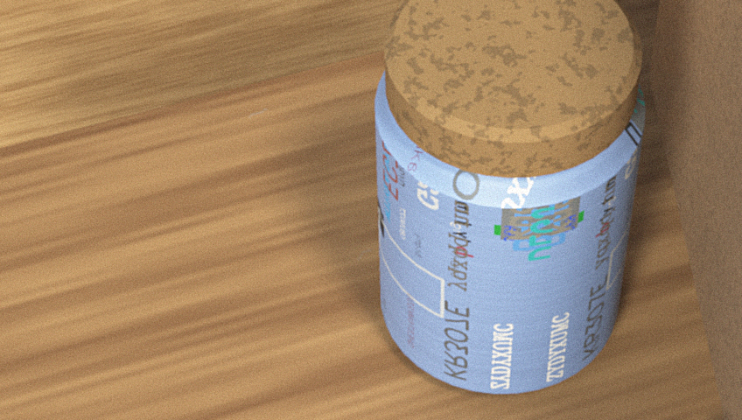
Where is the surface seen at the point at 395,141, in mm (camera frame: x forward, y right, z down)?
(380, 5, -15)

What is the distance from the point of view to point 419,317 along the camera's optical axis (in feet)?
1.354

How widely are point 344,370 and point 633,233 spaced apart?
0.088 meters

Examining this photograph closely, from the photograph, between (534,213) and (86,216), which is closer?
(534,213)

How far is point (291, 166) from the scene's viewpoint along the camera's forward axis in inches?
18.91

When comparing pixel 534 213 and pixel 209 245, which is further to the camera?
pixel 209 245

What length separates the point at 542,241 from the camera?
37.9cm

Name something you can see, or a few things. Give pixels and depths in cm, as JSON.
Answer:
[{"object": "jar", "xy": [506, 185], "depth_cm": 36.9}]

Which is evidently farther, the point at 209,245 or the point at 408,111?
the point at 209,245

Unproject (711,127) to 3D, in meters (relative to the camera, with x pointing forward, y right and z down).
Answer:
(0.420, 0.082, -0.020)

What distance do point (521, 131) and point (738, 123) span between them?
0.062m

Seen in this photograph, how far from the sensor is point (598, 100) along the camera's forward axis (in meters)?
0.362

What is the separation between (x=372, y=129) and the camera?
48.8cm

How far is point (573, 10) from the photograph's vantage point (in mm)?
379

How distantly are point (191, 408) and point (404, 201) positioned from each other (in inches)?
3.35

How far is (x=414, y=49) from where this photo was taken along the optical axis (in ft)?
1.222

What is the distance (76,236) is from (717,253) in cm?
16.9

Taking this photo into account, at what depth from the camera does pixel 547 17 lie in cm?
37.8
